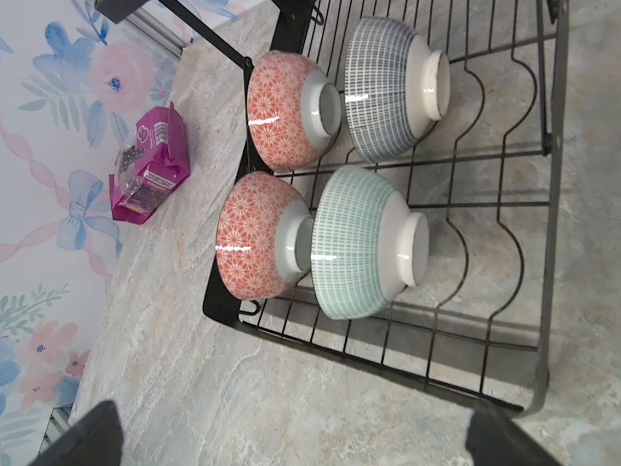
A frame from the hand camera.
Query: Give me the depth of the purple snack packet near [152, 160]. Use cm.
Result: 57.9 centimeters
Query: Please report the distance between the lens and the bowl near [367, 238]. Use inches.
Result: 9.6 inches
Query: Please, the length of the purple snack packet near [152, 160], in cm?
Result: 19.7 centimeters
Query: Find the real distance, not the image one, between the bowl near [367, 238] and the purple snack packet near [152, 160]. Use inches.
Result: 17.4 inches
